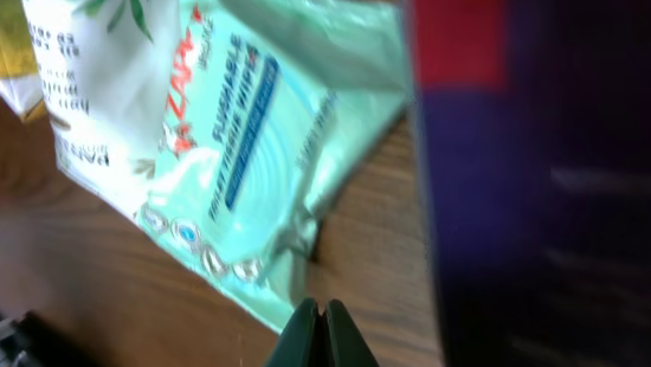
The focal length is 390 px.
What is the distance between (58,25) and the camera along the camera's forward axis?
0.340ft

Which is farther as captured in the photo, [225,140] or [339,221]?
[339,221]

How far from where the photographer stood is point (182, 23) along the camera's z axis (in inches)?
4.23

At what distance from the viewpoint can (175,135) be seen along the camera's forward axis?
0.404ft

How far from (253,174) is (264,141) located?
0.039 feet

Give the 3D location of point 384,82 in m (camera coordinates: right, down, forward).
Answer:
(0.015, -0.025, 0.096)

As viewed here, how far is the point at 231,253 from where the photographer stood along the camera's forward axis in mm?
131

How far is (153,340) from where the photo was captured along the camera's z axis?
10.65 inches

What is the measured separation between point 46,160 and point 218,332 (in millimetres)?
162

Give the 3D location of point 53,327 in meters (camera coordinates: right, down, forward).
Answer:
(-0.278, 0.147, 0.387)

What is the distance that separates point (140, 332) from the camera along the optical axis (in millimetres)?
277

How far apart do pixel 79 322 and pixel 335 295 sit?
0.30 metres

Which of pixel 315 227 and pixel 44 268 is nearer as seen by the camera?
pixel 315 227

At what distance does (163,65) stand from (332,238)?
84 mm

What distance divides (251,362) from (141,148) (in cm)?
13.8

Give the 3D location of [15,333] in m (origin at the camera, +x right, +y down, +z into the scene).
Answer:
(-0.328, 0.159, 0.400)

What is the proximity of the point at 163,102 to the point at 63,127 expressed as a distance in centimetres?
3.6

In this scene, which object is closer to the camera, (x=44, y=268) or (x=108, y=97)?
(x=108, y=97)

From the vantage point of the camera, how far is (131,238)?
230 millimetres

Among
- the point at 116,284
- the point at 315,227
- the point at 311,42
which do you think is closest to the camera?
the point at 311,42

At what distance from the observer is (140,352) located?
0.955 feet

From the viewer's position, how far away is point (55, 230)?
0.29 meters

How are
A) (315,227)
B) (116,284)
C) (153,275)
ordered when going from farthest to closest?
1. (116,284)
2. (153,275)
3. (315,227)
